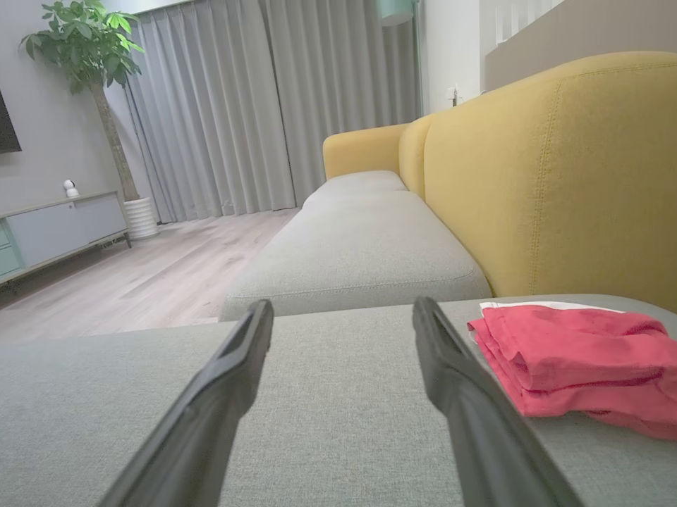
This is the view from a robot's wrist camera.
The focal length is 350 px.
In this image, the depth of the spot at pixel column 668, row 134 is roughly 1.6 feet.
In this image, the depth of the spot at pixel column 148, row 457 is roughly 0.2 feet.
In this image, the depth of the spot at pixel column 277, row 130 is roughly 12.4 feet.
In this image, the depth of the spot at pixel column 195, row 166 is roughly 12.9 feet.
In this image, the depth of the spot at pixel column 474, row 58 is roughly 5.7 feet.
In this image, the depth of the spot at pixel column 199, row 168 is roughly 13.0 feet.
